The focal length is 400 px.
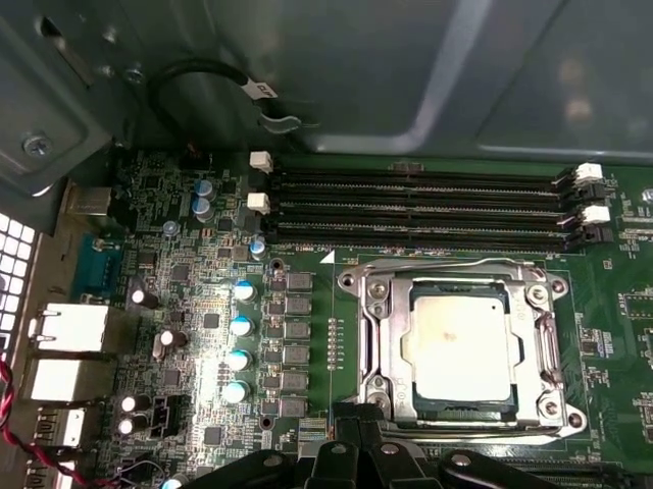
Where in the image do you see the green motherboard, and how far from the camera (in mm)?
[205,295], 177 mm

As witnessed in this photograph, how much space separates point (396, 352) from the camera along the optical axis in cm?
16.6

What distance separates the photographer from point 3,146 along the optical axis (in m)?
0.116

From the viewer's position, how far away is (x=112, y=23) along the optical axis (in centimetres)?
12.6

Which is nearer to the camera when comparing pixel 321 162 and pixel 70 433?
pixel 70 433

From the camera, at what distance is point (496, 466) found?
0.097 metres

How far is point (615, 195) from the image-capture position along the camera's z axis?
19.4 centimetres

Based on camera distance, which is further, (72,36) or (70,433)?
(70,433)

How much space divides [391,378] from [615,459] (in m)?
0.096

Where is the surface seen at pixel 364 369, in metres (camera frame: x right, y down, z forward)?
(0.016, 0.049, 0.166)

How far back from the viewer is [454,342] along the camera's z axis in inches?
6.53

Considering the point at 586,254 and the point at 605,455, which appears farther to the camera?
the point at 586,254

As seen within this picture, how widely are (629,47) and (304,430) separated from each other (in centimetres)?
18.0

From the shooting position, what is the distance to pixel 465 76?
0.147 m

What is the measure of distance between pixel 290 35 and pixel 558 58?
0.301ft

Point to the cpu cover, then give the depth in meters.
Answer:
(540, 347), 0.167 meters

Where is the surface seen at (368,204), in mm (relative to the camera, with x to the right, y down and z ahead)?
(20, -21, 189)

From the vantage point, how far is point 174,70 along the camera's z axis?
0.140 metres
